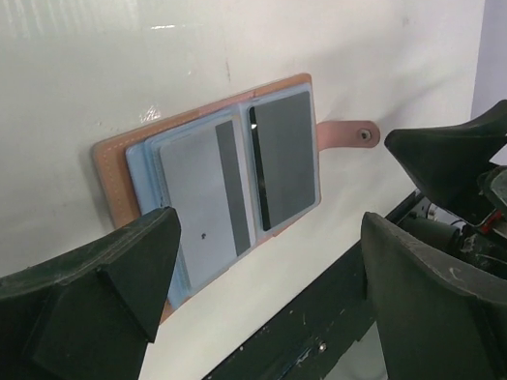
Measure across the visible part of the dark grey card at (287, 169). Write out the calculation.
Actual size ≈ 8.4 cm
Opposite edges: (278, 97), (293, 215)
Apparent size = √((293 − 278)² + (215 − 97)²) = 119 px
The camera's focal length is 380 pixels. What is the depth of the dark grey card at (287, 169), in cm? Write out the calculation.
Depth = focal length × actual size / apparent size = 380 × 8.4 / 119 = 26.8 cm
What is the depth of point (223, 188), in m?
0.213
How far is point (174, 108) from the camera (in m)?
0.190
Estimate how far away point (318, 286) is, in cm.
34.4
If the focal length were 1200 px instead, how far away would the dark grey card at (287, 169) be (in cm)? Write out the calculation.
Depth = focal length × actual size / apparent size = 1200 × 8.4 / 119 = 84.7 cm
